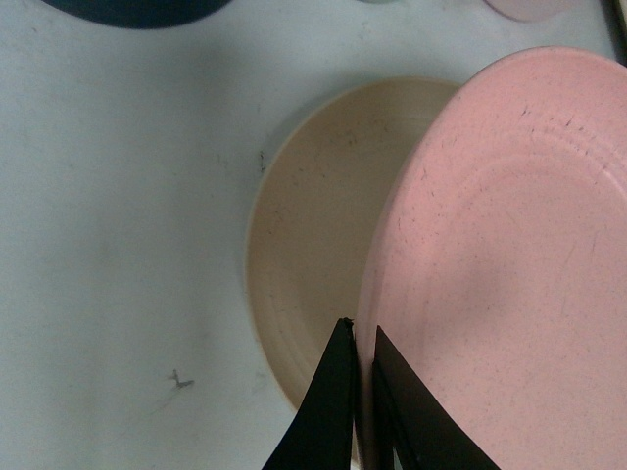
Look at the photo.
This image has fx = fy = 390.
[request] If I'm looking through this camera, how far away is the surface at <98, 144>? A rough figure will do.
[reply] Roughly 0.19 m from the viewpoint.
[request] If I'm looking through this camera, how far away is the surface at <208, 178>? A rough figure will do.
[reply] Roughly 0.21 m from the viewpoint.
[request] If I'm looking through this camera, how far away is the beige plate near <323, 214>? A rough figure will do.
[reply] Roughly 0.21 m from the viewpoint.
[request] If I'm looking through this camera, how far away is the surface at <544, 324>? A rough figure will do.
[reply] Roughly 0.15 m from the viewpoint.
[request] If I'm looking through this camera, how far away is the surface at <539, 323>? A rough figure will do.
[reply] Roughly 0.15 m from the viewpoint.
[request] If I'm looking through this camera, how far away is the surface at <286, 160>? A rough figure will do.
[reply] Roughly 0.19 m from the viewpoint.
